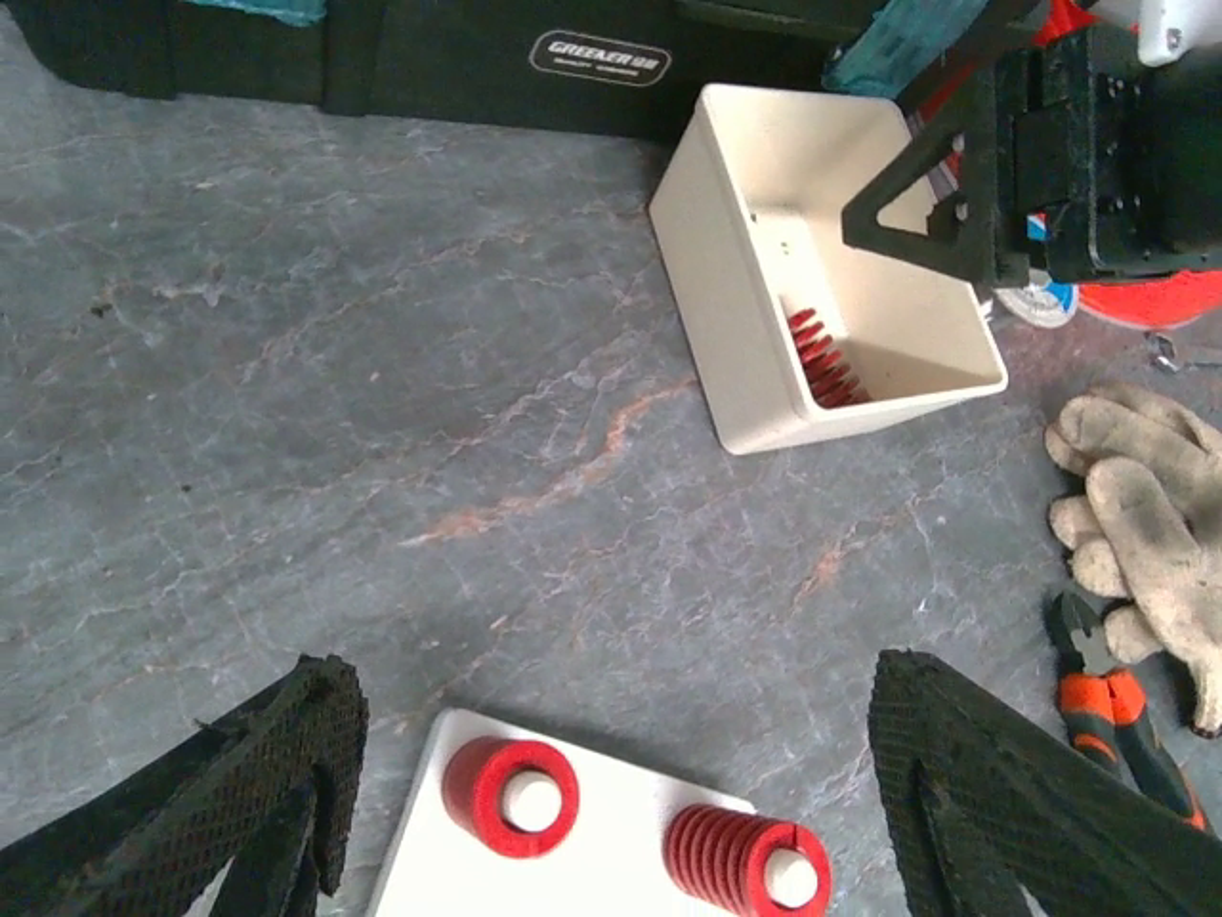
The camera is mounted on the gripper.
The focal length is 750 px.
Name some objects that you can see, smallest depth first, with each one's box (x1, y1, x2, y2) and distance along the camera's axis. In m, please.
red ring: [443, 737, 580, 860]; 0.199 m
red ring: [743, 823, 832, 917]; 0.222 m
red plastic spring: [663, 804, 832, 917]; 0.230 m
white board with pegs: [367, 709, 754, 917]; 0.252 m
white plastic bin: [649, 84, 1008, 455]; 0.288 m
red plastic spring: [789, 309, 869, 409]; 0.344 m
orange and black pliers: [1048, 588, 1212, 833]; 0.362 m
beige work glove: [1046, 382, 1222, 737]; 0.381 m

